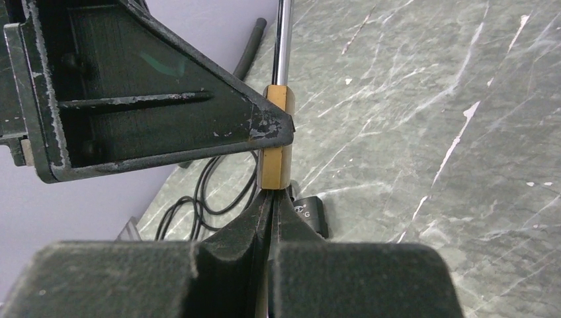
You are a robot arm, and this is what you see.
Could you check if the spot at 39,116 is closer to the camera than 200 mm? yes
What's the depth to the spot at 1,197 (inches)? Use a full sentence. The spot at 1,197 appears at a camera distance of 19.8 in.
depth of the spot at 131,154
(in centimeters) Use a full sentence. The z-distance from the camera to the spot at 131,154 is 10.7 cm.
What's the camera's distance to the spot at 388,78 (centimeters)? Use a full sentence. From the lens, the spot at 388,78 is about 38.2 cm away.
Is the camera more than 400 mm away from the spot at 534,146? no
